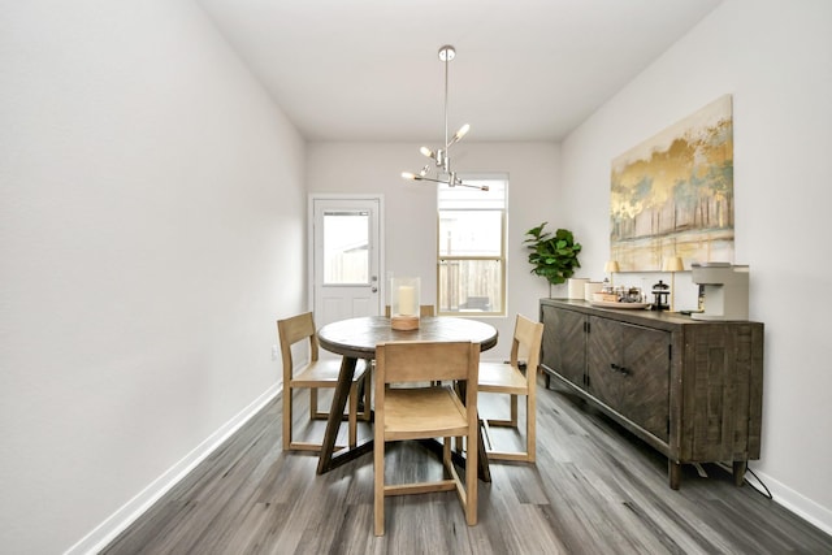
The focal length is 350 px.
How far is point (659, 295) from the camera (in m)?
2.494
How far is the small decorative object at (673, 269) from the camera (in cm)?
231.8
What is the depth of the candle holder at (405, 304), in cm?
218.4
